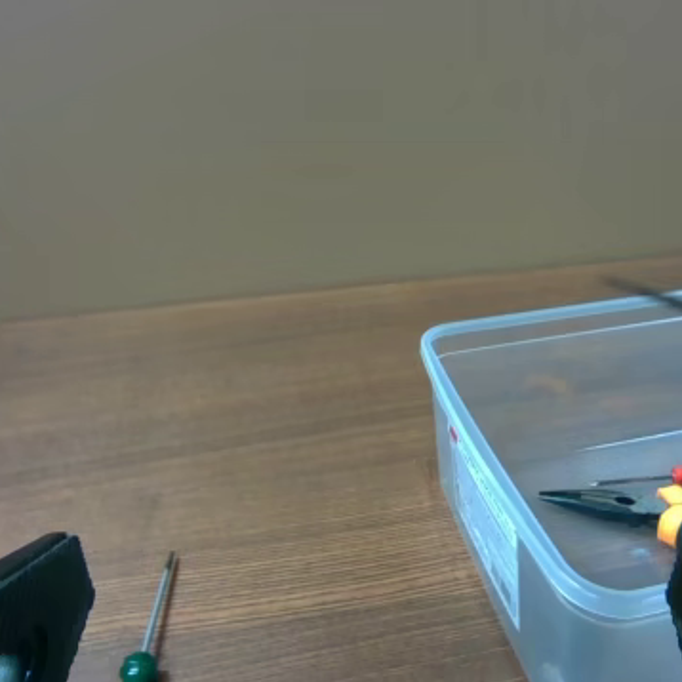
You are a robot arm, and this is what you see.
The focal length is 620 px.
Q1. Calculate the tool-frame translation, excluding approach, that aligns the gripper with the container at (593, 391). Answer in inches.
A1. right: 4.9, then down: 4.5

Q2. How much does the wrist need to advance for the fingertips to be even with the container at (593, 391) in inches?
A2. 9.8

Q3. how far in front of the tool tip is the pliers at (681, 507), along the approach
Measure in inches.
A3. 6.9

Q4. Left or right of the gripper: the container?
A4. right

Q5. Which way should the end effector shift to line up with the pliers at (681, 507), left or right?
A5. right

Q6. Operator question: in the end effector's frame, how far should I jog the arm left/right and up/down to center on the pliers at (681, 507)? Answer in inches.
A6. right: 6.0, then down: 5.5

